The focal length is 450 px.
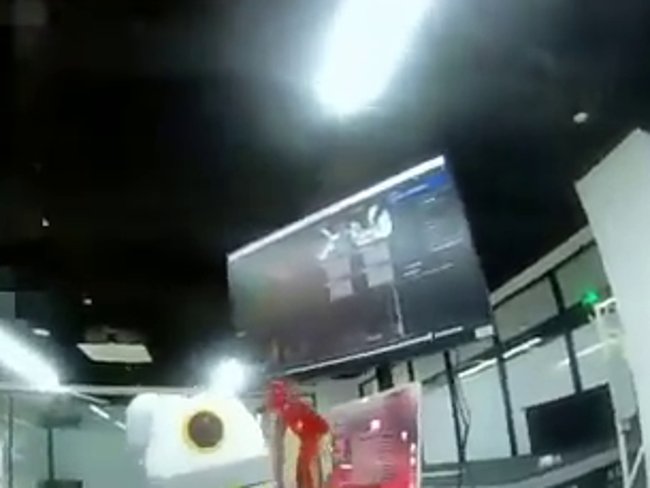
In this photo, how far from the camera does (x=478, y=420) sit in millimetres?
4601

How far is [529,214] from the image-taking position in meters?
3.252

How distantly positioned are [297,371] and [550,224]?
3.196m

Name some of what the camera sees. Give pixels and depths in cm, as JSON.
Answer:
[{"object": "red pouch", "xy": [297, 478], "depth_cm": 9.1}]

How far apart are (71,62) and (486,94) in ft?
6.834

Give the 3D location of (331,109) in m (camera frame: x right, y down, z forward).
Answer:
(0.037, -0.696, 2.259)

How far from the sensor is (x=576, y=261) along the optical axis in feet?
11.891

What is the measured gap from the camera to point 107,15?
5.249 feet

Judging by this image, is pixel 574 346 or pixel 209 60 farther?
pixel 574 346

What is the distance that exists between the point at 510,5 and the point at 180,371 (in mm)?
5139

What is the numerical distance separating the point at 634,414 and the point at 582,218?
68.48 inches

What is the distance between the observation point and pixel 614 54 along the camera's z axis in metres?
1.879

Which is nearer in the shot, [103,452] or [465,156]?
[465,156]

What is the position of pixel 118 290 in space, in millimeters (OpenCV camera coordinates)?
(-1804, 389, 3630)

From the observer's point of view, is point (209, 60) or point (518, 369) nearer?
point (209, 60)

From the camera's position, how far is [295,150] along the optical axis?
2.505m

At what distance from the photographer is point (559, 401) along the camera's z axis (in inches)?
123.29

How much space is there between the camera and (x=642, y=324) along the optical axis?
88.09 inches
